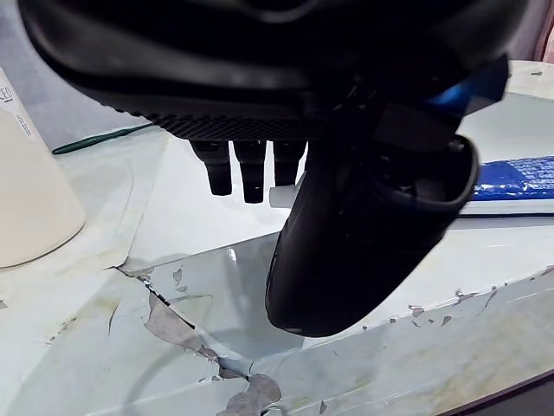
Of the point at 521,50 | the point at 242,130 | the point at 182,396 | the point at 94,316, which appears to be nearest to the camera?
the point at 242,130

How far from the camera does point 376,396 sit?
0.138 m

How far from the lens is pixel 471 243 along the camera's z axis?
0.429 ft

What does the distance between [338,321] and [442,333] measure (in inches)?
2.97

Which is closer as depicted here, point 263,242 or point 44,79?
point 263,242

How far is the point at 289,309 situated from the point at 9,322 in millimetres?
157

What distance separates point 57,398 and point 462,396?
8.81 inches

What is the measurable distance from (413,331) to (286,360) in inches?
2.20

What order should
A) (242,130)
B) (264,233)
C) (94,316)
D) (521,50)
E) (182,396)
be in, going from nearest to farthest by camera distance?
1. (242,130)
2. (182,396)
3. (94,316)
4. (264,233)
5. (521,50)

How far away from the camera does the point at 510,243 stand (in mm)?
128

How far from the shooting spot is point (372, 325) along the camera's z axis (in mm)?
104

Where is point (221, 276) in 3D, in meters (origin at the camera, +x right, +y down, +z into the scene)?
(-0.035, 0.030, 0.136)

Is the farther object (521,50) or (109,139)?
(521,50)

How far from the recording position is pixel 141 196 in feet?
0.771

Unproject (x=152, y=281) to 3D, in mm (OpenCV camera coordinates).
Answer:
(-73, 33, 141)

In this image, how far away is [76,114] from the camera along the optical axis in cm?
44.2

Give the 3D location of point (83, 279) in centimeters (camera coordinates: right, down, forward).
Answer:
(-11.9, 3.4, 15.0)

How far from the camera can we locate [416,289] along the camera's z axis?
4.44 inches

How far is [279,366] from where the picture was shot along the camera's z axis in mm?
102

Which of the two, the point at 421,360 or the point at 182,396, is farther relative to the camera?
the point at 421,360

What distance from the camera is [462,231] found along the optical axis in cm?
13.8

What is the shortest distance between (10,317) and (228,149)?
0.146m

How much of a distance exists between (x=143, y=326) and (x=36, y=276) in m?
0.098
